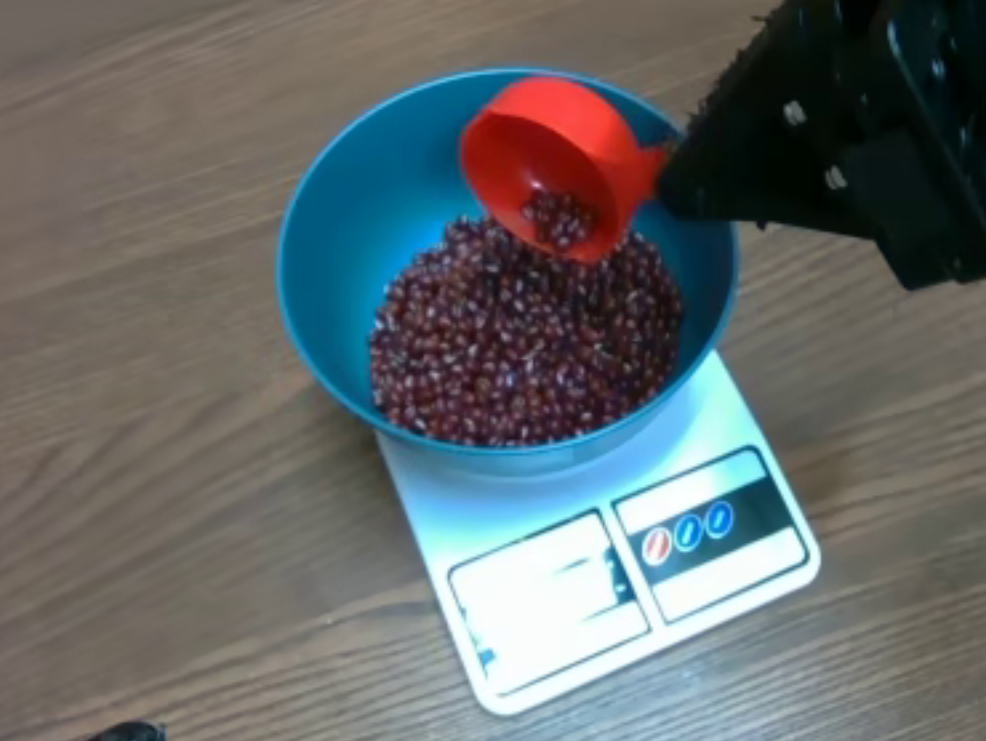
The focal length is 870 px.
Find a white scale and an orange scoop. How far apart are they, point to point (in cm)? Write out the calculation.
White scale: at (622, 558), depth ≈ 35.6 cm
Orange scoop: at (555, 158), depth ≈ 28.5 cm
Gap across the image ≈ 14.1 cm
Depth gap = 35.6 − 28.5 = 7.1 cm
Distance = √(gap across the image² + depth gap²) = √(14.1² + 7.1²) = 15.8 cm
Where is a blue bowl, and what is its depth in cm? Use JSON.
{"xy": [334, 233], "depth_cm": 34.1}
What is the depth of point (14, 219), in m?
0.441
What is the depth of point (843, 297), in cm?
42.6
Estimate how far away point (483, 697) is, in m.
0.338
